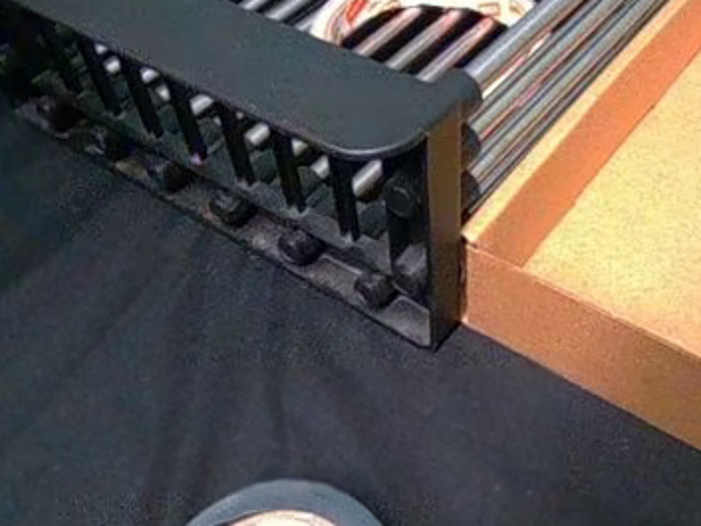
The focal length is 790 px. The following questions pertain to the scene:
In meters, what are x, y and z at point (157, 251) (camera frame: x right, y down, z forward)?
(-0.066, -0.003, 0.281)

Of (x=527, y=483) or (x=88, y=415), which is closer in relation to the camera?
(x=527, y=483)

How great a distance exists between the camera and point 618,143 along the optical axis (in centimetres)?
28.5

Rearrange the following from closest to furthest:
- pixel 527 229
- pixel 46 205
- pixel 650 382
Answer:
pixel 650 382, pixel 527 229, pixel 46 205

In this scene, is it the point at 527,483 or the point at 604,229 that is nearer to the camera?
the point at 527,483

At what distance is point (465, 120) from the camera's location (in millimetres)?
198

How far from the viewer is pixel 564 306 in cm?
20.1

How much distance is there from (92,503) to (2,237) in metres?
0.119

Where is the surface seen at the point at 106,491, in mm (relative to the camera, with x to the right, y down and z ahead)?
(-67, 63, 219)

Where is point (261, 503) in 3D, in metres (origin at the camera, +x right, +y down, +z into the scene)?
(-0.021, 0.057, 0.184)

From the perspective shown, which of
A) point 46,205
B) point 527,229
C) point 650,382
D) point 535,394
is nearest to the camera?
point 650,382

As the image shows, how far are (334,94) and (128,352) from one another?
116mm

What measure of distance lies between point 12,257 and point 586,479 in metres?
0.209

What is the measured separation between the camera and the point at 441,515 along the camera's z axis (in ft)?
0.660

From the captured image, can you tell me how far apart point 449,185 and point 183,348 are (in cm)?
10.6

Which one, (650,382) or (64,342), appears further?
(64,342)

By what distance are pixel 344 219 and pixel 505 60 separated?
0.215 feet

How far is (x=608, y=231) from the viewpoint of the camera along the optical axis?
26.1 centimetres

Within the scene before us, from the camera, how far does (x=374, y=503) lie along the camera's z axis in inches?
8.11

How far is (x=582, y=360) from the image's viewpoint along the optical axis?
0.212 metres

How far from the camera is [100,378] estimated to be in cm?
24.7

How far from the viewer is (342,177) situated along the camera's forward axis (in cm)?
22.4

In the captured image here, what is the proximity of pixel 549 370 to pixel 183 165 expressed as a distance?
0.472 feet
